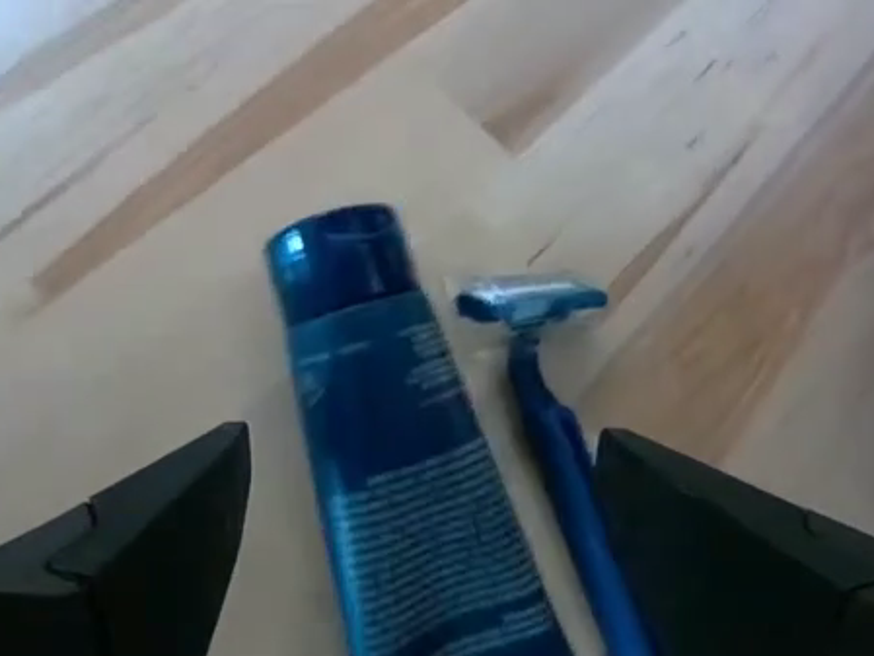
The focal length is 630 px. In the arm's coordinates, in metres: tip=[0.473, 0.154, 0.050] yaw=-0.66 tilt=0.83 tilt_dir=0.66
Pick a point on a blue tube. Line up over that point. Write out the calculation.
Blue tube: pixel (401, 487)
Where the gripper would land: (419, 470)
Offset right in the picture: about -0.002 m
Offset up in the picture: about -0.002 m
Picture right, in the arm's axes = (cos(yaw), sin(yaw)) = (cos(-0.66), sin(-0.66)) = (0.790, -0.613)
Picture up, in the arm's axes = (-sin(yaw), cos(yaw)) = (0.613, 0.790)
Move = offset right * picture right + offset up * picture up = -0.002 * (0.790, -0.613) + (-0.002) * (0.613, 0.790) = (-0.003, 0.000) m
Target = tip + move = (0.473, 0.154) + (-0.003, 0.000) = (0.470, 0.154) m
Distance to move = sqrt((-0.003)^2 + 0.000^2) = 0.003 m
Lined up to begin with (within 0.02 m)? 0.003 < 0.02, so yes
